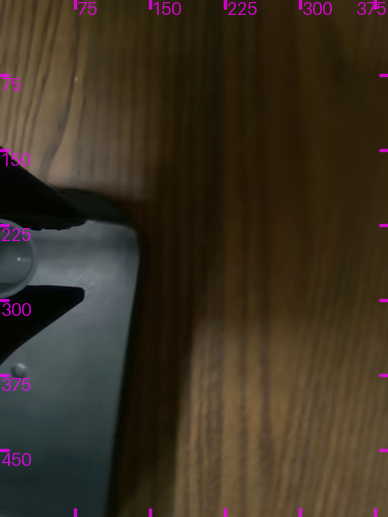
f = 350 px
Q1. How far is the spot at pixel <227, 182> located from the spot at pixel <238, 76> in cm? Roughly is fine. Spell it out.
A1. Five centimetres

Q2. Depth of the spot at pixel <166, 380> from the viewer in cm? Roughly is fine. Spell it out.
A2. Seventeen centimetres

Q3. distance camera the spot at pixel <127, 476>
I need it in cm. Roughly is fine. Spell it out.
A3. Eighteen centimetres

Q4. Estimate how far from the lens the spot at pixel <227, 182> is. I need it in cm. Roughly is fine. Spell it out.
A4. Sixteen centimetres

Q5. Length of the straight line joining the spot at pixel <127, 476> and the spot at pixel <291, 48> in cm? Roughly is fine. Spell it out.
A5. Twenty-two centimetres

